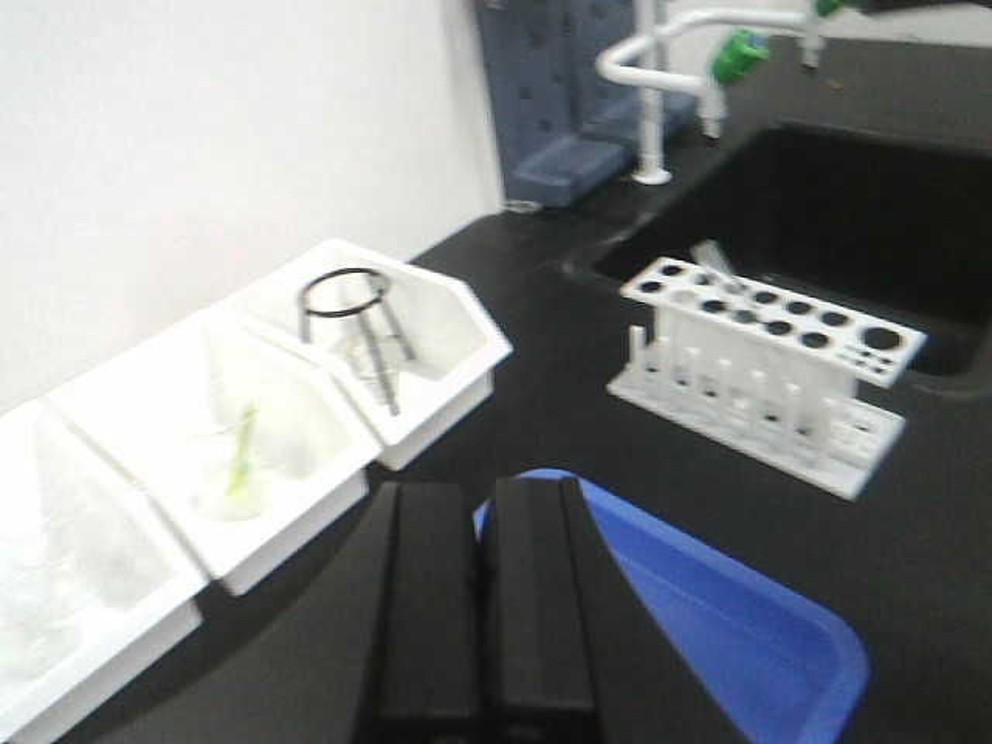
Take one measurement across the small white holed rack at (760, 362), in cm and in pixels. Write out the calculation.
Actual size ≈ 13.6 cm
Endpoints: (732, 447), (784, 291)
Size in pixels = √((784 - 732)² + (447 - 291)²) = 164 px
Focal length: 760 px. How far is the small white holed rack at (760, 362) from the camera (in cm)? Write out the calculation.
Distance = focal length × actual size / size in pixels = 760 × 13.6 / 164 = 63.0 cm
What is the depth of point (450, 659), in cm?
8.1
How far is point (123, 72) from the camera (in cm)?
65.7
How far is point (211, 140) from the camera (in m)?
0.73
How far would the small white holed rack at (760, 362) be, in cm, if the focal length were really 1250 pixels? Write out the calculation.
Distance = focal length × actual size / size in pixels = 1250 × 13.6 / 164 = 103.7 cm
